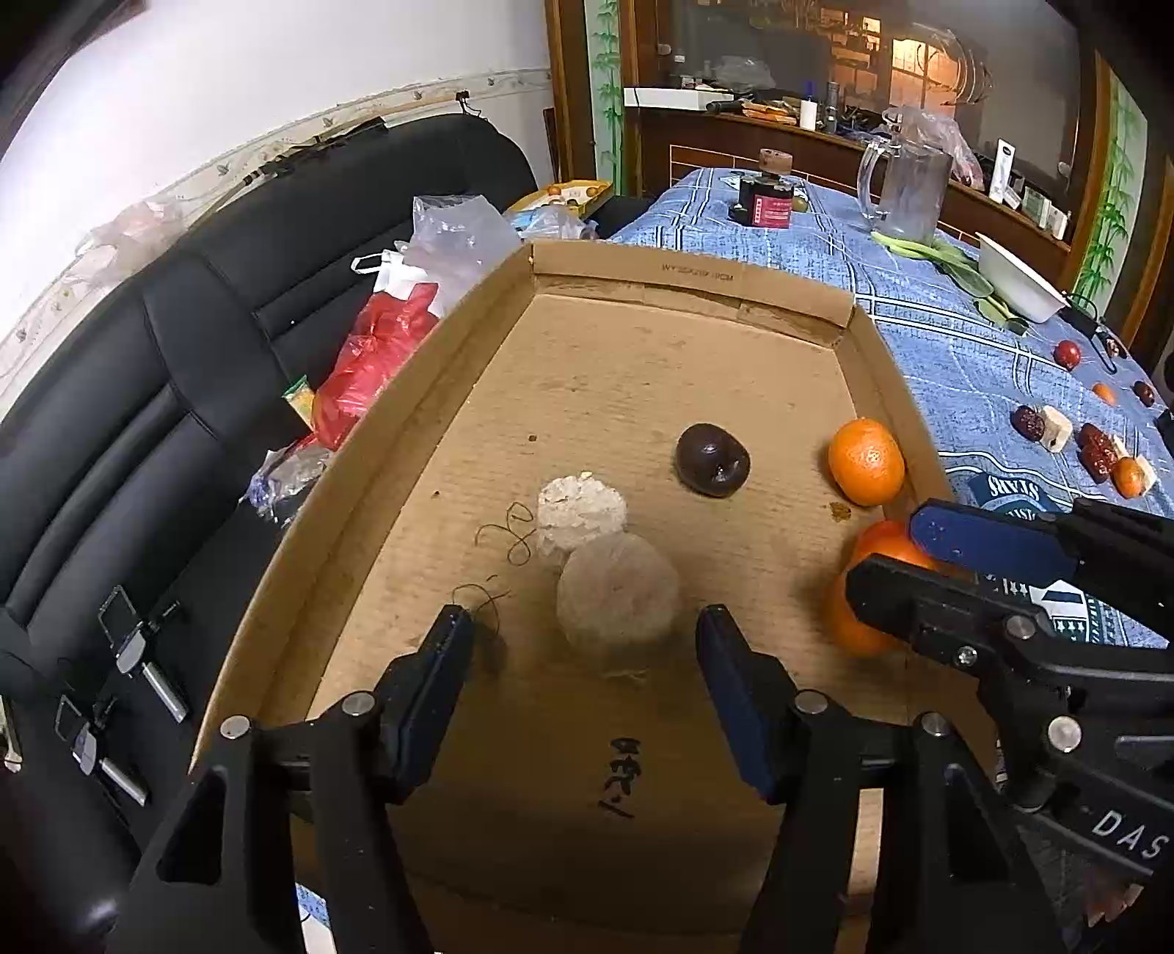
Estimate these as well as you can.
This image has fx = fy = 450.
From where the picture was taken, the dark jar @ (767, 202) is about 13.8in away.
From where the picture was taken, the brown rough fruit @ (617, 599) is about 4.1in away.
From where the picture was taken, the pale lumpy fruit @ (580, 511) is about 5.2in away.
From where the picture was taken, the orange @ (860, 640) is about 4.3in away.
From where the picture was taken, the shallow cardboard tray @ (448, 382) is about 7.2in away.
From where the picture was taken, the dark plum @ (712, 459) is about 5.9in away.
